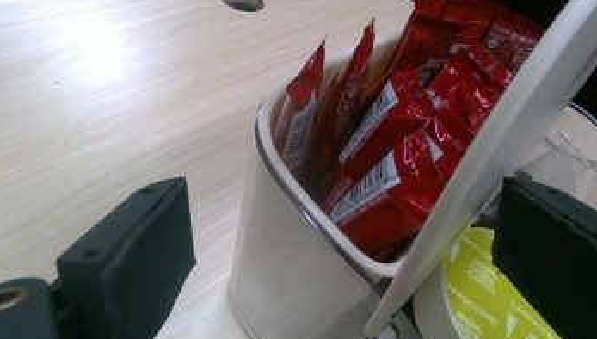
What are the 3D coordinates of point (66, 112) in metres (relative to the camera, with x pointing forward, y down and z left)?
(0.274, -0.041, 0.169)

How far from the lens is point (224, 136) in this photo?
0.970ft

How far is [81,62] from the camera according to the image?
31.0cm

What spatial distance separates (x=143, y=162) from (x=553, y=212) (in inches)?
9.77

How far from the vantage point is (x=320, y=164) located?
153 mm

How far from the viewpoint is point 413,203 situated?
0.105m

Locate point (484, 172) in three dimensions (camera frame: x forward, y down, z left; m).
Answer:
(0.060, 0.001, -0.030)

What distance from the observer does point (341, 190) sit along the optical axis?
0.143 m

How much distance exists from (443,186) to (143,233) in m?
0.077

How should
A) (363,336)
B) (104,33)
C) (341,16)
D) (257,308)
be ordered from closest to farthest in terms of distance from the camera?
(363,336) < (257,308) < (104,33) < (341,16)

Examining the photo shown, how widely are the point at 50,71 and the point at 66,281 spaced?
0.975 ft

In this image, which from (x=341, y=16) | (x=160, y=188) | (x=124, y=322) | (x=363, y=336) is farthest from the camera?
(x=341, y=16)

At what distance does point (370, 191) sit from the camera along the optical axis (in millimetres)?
117

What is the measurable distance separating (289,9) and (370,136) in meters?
0.364

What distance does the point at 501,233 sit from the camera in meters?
0.087

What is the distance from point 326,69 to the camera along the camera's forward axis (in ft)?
0.457

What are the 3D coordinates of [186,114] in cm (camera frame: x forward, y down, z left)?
(30.1, -4.4, 8.9)

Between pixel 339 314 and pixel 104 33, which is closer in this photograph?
pixel 339 314

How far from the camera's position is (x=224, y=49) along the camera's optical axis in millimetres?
367

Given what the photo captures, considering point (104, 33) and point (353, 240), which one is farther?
point (104, 33)

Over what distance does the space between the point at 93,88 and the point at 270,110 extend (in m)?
0.233

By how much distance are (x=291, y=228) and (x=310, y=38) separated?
1.128ft

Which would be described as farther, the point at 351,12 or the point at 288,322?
the point at 351,12
